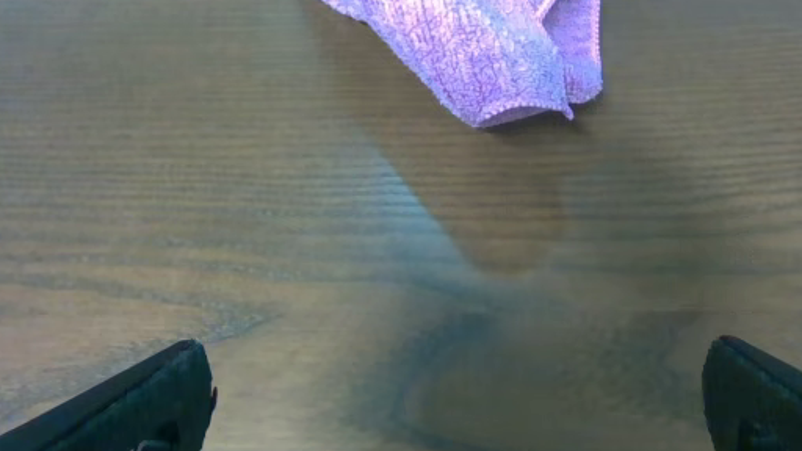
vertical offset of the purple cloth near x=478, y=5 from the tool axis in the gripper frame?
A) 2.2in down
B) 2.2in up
B

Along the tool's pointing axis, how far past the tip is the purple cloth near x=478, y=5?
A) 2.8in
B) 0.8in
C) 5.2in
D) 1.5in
C

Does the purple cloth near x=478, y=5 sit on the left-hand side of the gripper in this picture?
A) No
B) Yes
A

